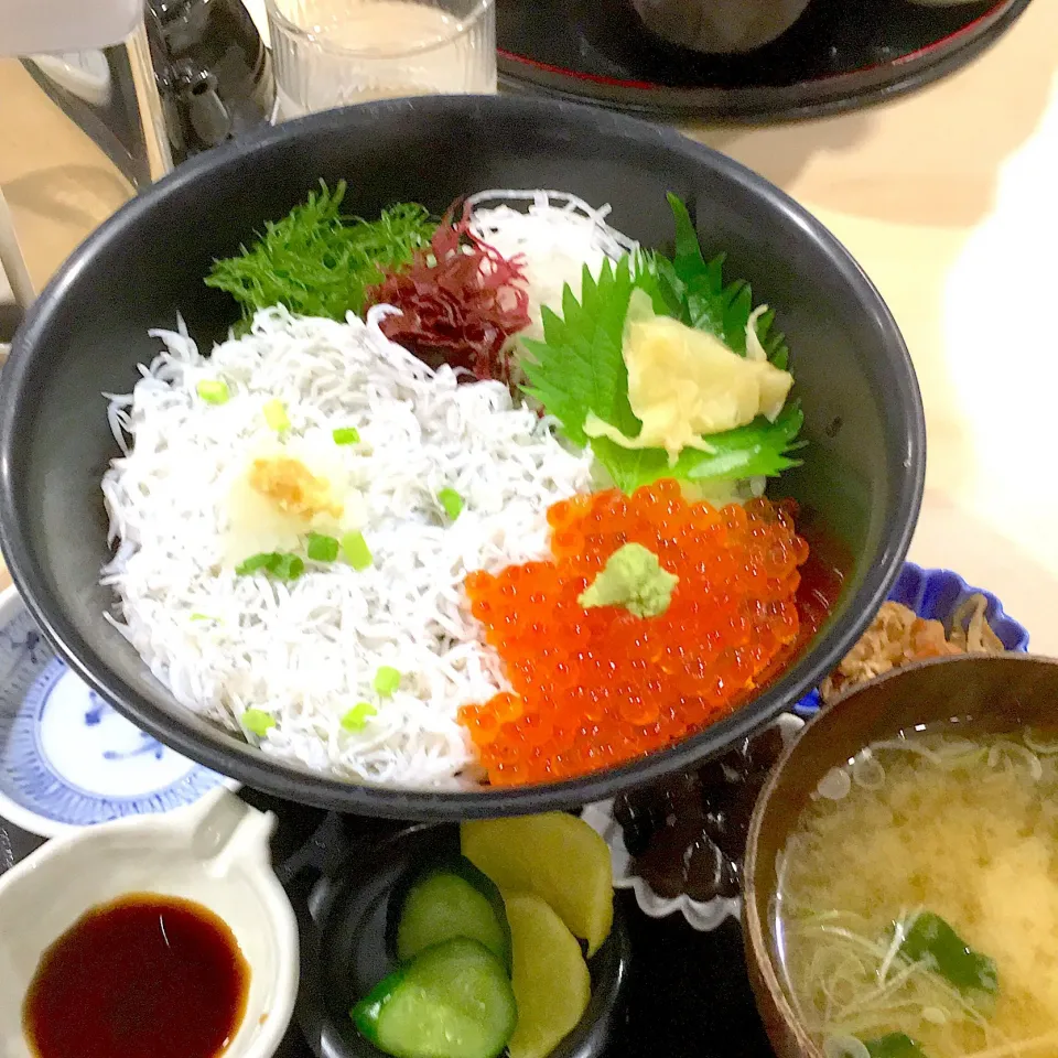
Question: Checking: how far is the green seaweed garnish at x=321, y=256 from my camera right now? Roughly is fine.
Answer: 387 mm.

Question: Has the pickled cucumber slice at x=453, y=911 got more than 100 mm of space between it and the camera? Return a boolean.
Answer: True

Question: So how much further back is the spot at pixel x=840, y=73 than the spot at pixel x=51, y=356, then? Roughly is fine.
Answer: 175 mm.

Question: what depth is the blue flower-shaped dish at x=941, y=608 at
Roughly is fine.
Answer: 404 mm.

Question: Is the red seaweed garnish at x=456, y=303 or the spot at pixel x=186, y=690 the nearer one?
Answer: The spot at pixel x=186, y=690.

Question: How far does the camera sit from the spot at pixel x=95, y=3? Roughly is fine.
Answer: 346 mm.

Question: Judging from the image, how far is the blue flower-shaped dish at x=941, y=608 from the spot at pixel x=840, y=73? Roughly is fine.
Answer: 201 mm.

